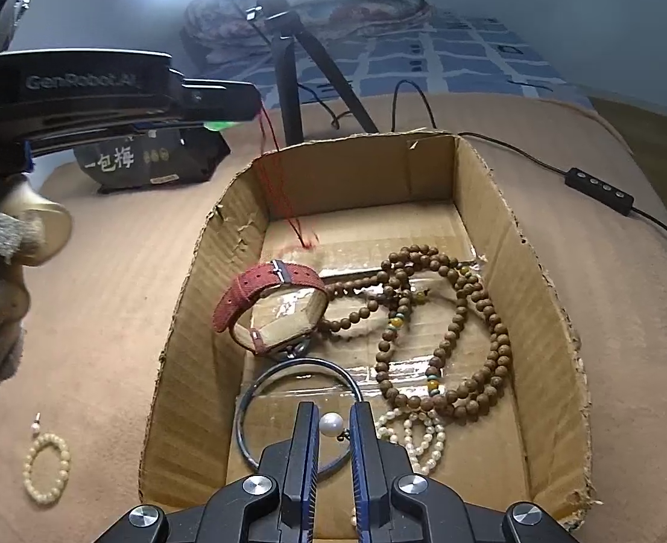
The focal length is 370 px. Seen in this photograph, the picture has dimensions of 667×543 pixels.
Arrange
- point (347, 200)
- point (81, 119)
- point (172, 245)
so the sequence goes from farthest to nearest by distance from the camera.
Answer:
point (172, 245)
point (347, 200)
point (81, 119)

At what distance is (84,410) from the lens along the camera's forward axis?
0.712 ft

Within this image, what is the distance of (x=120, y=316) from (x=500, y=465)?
0.298 m

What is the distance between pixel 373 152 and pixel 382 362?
0.159m

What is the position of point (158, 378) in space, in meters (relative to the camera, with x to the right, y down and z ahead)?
(-0.079, 0.046, 0.149)

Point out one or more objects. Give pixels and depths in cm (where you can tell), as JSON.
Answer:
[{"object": "thin bangle", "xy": [281, 387]}, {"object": "red watch", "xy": [275, 302]}, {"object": "brown bead necklace", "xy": [468, 333]}, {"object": "cardboard box", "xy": [498, 254], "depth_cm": 19.8}, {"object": "pearl", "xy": [330, 424], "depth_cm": 12.0}]

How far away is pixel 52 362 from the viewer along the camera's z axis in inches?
10.17

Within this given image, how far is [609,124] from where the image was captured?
1.230 feet

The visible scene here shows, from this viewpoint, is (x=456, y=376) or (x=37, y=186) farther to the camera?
(x=37, y=186)

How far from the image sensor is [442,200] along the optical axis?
287mm

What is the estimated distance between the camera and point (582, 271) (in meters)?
0.222

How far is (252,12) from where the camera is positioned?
28.1 cm

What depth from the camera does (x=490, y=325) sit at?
19.7 centimetres

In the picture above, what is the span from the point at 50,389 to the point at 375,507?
306 millimetres

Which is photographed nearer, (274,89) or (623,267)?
(623,267)

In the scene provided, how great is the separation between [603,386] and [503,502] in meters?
0.093

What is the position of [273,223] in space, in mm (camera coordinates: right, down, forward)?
(-50, -41, 306)

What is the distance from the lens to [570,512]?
8.6 centimetres
